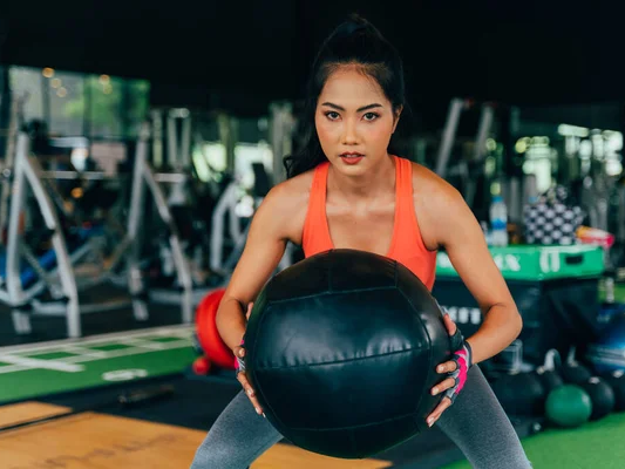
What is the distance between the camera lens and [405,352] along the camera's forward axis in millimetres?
1274

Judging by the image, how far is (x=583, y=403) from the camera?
324cm

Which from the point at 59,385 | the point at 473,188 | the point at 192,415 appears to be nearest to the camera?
the point at 192,415

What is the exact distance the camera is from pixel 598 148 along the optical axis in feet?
40.5

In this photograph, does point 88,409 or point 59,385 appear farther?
point 59,385

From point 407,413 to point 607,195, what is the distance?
10.2m

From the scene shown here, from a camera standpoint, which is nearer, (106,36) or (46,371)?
(46,371)

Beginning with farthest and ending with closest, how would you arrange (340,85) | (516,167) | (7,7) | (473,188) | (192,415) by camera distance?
(516,167), (473,188), (7,7), (192,415), (340,85)

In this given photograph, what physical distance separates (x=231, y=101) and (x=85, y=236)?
308 cm

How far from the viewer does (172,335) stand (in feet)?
18.6

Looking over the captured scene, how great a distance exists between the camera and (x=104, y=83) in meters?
12.8

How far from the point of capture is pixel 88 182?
7.22 meters

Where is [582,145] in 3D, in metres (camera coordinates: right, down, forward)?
(3.71, -1.22, 12.09)

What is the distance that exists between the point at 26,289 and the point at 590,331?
12.3 ft

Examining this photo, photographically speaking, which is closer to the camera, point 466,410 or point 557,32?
point 466,410

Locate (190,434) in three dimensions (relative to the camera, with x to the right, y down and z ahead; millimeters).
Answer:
(-442, 724, 3168)

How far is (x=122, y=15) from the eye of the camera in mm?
6968

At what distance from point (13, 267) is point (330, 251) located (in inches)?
177

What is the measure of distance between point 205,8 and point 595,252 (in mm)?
4535

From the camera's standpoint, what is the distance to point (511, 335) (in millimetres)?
1517

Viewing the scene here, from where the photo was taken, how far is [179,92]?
8.40 metres

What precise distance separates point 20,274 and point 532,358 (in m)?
3.61

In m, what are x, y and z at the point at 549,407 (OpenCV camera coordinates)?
(0.88, 0.64, 3.26)
